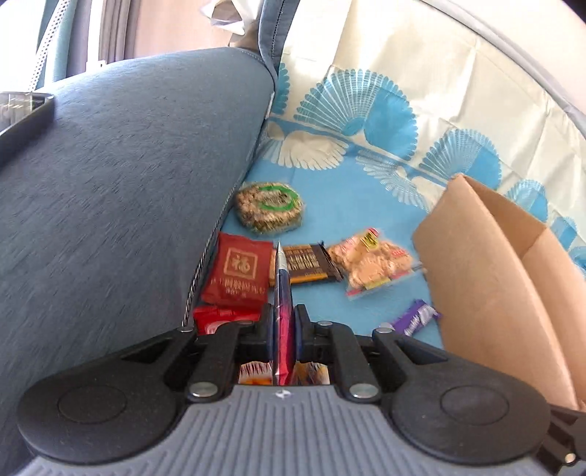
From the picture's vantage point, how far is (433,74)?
1.437ft

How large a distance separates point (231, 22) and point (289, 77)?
0.210 meters

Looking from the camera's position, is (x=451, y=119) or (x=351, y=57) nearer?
(x=351, y=57)

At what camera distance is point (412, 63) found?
1.414 feet

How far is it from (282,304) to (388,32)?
0.575 metres

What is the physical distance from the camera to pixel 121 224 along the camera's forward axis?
3.75 inches

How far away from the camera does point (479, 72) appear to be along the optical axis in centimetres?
41.3

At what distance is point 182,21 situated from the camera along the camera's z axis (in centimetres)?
53.2

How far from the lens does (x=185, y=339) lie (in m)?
0.084

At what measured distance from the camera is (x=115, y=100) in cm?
11.7

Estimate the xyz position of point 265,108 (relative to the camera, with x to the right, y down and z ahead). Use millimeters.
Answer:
(-32, -227, 412)

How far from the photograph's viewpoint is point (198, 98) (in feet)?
0.614

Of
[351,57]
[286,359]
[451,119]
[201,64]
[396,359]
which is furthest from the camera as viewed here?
[451,119]

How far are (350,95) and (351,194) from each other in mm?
216

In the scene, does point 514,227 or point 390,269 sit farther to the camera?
point 514,227

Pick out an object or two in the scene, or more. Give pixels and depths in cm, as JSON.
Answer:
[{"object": "red packet", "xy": [240, 270], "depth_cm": 24.0}, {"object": "flat purple-and-blue packet", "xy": [283, 293], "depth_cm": 13.6}, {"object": "grey-blue cushion", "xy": [128, 175], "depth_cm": 10.5}, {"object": "round green-label cake", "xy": [270, 206], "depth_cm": 31.8}, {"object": "blue patterned cloth", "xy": [352, 190], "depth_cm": 44.2}, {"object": "dark bar", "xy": [305, 263], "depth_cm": 27.6}]

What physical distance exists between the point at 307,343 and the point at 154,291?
0.242 feet

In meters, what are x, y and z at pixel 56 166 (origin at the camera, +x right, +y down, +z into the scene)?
(-0.090, -0.031, 0.075)
